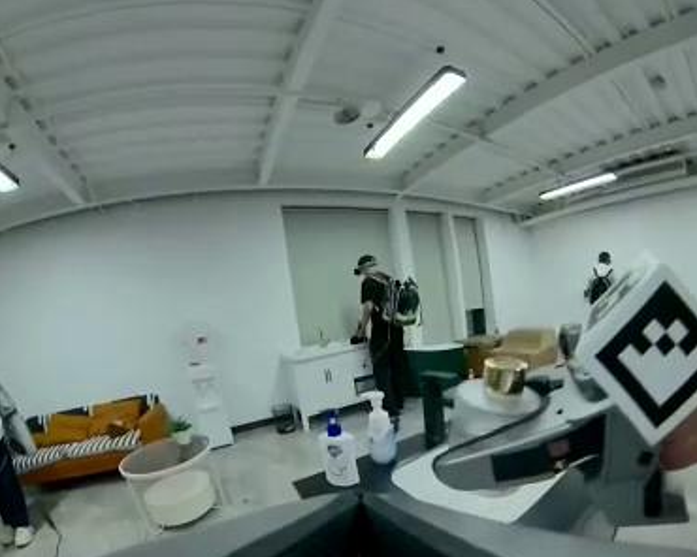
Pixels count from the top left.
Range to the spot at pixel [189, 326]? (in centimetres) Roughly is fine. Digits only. 298
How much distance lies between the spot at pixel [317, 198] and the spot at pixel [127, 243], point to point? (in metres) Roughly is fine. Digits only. 2.37
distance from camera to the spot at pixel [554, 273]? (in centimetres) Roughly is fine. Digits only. 533
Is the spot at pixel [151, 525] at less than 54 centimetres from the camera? no
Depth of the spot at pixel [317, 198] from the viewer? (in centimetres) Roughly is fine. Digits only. 387
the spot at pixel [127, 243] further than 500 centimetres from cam no
